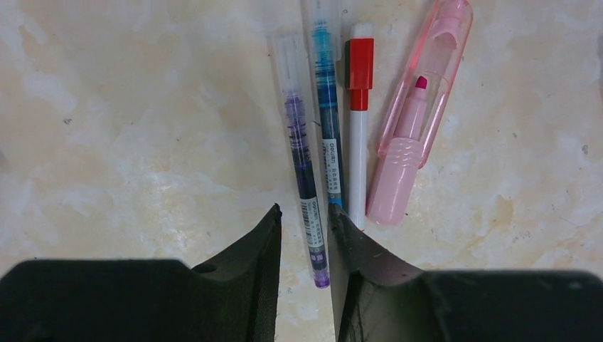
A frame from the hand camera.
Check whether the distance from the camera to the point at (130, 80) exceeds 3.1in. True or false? True.
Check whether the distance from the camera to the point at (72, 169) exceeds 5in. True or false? True.
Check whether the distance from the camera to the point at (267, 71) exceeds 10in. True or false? False.
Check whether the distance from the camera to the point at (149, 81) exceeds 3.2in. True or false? True.
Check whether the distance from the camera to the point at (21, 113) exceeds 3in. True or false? True.
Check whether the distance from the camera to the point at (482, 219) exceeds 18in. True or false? False.
